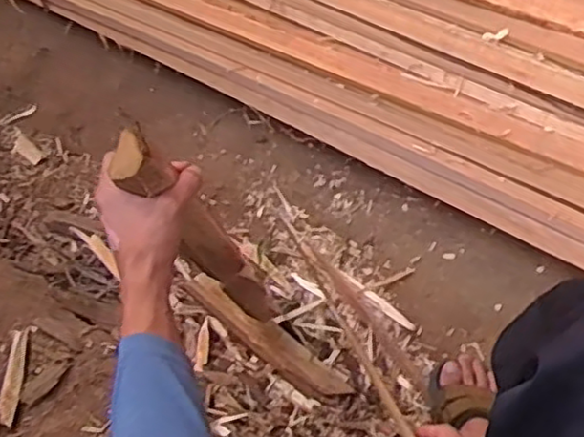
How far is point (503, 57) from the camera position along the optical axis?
81.5 cm

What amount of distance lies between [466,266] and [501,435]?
0.462m

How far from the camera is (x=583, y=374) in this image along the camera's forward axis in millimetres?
452

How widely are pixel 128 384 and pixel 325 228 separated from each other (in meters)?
0.573

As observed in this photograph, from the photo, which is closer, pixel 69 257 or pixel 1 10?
pixel 69 257

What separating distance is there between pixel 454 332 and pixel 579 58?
39.6cm

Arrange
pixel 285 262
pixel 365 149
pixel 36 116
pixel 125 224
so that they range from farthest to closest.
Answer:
pixel 36 116, pixel 285 262, pixel 365 149, pixel 125 224

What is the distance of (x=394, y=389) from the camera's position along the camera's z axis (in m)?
0.945

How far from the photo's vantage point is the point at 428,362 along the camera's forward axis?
3.129 ft

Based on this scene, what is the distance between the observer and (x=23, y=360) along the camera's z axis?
3.012 feet

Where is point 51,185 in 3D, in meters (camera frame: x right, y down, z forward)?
(-0.428, -0.059, 1.182)

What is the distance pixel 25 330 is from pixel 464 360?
0.613 metres

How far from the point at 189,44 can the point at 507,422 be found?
2.543 feet

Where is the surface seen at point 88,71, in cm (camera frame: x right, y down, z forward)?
(-37.4, -27.1, 122.3)

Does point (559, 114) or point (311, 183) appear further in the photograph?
point (311, 183)

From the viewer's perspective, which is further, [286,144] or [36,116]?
[36,116]

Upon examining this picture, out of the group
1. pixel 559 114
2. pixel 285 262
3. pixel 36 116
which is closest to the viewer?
pixel 559 114

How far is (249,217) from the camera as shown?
1.089 meters

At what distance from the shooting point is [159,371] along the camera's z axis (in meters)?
0.511

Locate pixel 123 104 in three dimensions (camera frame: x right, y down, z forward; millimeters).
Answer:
(-302, -205, 1196)

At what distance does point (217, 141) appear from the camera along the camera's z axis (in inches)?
44.14

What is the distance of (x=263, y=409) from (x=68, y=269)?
394 mm

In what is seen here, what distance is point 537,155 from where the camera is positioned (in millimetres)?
817
